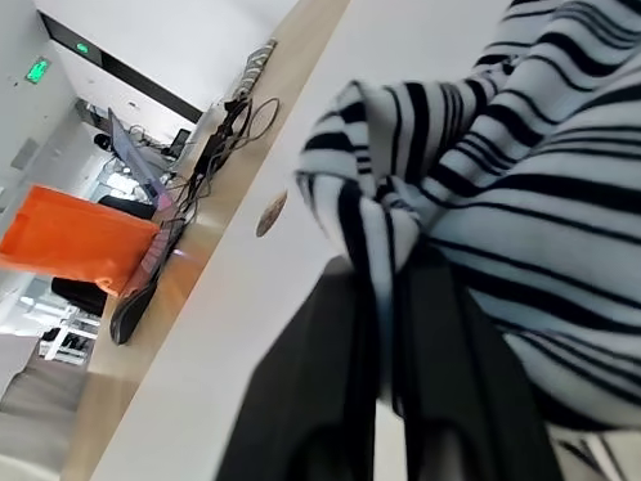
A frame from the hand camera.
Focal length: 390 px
The actual distance between the spot at x=493, y=359 and the spot at x=541, y=386 is close to 3.0 centimeters.
In camera coordinates, the spot at x=493, y=359 has a depth of 5.8 centimeters.
The camera is separated from the spot at x=375, y=215 by 7.6 centimeters.
